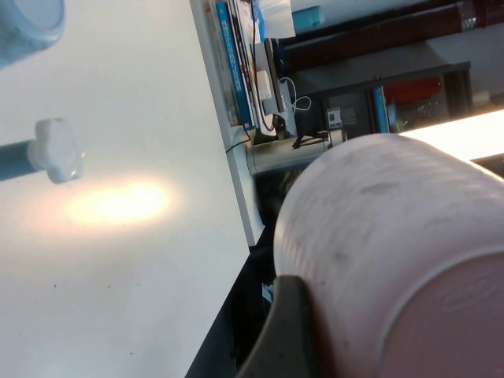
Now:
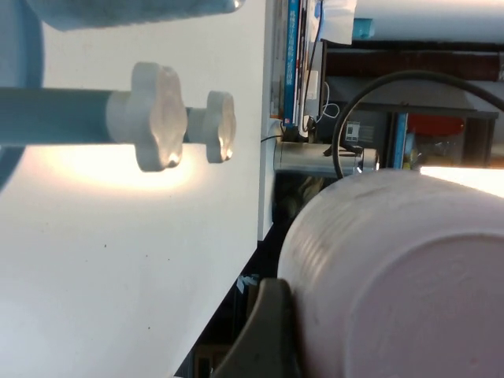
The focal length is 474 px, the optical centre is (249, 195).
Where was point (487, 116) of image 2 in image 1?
[461, 67]
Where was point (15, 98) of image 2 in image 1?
out of view
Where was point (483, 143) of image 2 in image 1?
[463, 95]
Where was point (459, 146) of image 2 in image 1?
[442, 103]
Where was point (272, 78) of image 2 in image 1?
[222, 88]
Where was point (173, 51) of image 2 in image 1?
[89, 90]
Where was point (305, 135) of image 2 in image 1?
[273, 133]
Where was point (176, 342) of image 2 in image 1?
[169, 363]
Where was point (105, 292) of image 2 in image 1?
[67, 331]
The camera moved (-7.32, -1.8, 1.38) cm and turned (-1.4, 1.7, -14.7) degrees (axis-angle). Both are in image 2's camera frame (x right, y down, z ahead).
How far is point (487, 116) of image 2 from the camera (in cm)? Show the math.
Match in image 1: (461, 67)
Lens distortion: small
With the camera's turn undone = (461, 67) rotated by (1.4, -1.7, 14.7) degrees = (472, 112)
Disparity in x = 472 - 487 = -15 px
Pixels from centre = 472 - 249 = 223 px
Depth = (focal length * move right - pixels from centre * move ahead) / disparity = (474 * (-7.32) - 223 * 1.38) / (-15) = (-3469.68 - 307.74) / (-15) = -3777.42 / (-15) = 251.8 cm
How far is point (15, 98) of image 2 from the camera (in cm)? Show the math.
Match in image 1: out of view, so can't triangulate
Depth ≈ 14.8 cm
